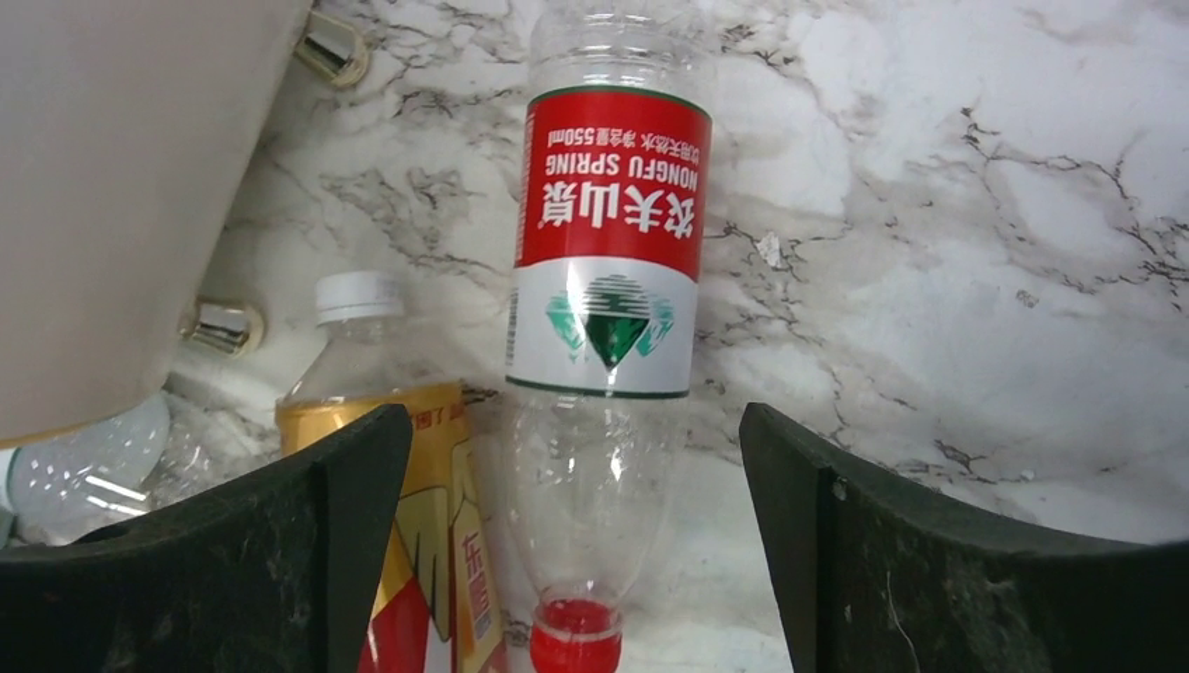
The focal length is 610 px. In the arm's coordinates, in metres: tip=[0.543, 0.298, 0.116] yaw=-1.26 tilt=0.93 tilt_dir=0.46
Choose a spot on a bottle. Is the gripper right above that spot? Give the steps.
Bottle: at (621, 73)
Going straight down, the gripper lands at: (596, 406)
Gap right in the picture ≈ 0.009 m
Gap up in the picture ≈ 0.098 m
Picture right, in the arm's axes = (cos(yaw), sin(yaw)) = (cos(-1.26), sin(-1.26)) = (0.306, -0.952)
Picture up, in the arm's axes = (-sin(yaw), cos(yaw)) = (0.952, 0.306)
Move = gap right × picture right + gap up × picture up = 0.009 × (0.306, -0.952) + 0.098 × (0.952, 0.306) = (0.096, 0.021) m
New position = tip + move = (0.543, 0.298) + (0.096, 0.021) = (0.639, 0.319) m
Length of the move = √(0.096² + 0.021²) = 0.098 m
Lined up (within 0.02 m)? 0.098 ≥ 0.02, so no
